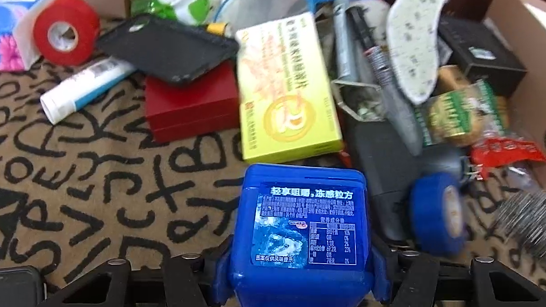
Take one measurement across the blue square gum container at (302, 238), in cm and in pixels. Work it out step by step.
Physical size ≈ 5.1 cm
Edge pixels: (233, 238), (371, 248)
Size in the image = √((371 − 233)² + (248 − 238)²) = 138 px
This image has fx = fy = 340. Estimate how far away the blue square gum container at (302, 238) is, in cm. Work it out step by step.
Depth = focal length × physical size / size in the image = 340 × 5.1 / 138 = 12.6 cm
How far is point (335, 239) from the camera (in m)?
0.122
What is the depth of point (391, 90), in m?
0.268
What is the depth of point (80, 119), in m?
0.241
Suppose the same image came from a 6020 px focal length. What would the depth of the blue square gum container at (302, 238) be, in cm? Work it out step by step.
Depth = focal length × physical size / size in the image = 6020 × 5.1 / 138 = 222.5 cm
